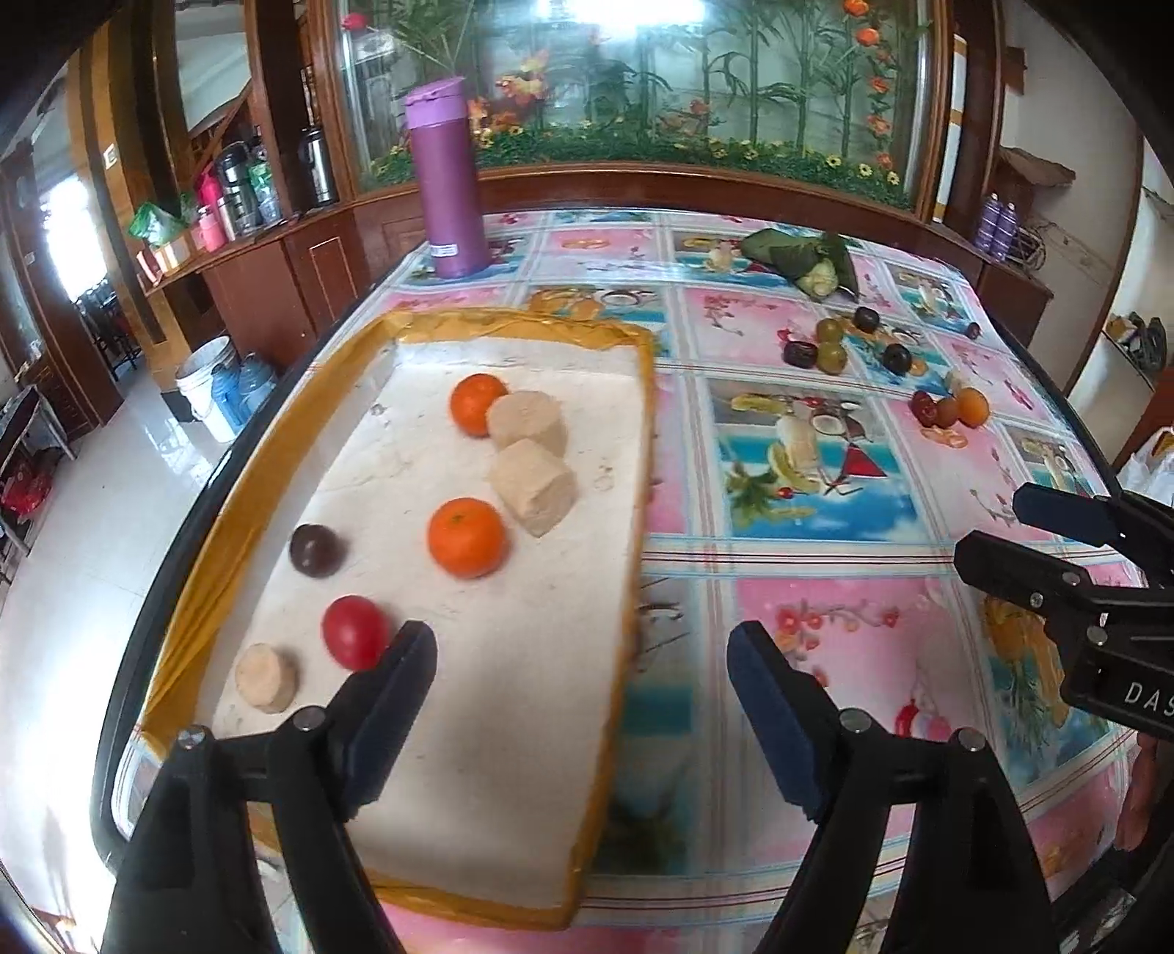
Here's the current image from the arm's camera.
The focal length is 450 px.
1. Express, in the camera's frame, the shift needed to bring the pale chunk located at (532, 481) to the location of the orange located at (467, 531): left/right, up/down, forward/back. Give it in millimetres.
left: 26 / down: 21 / back: 13
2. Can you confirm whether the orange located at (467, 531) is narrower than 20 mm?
no
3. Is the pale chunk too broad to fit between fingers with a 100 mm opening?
no
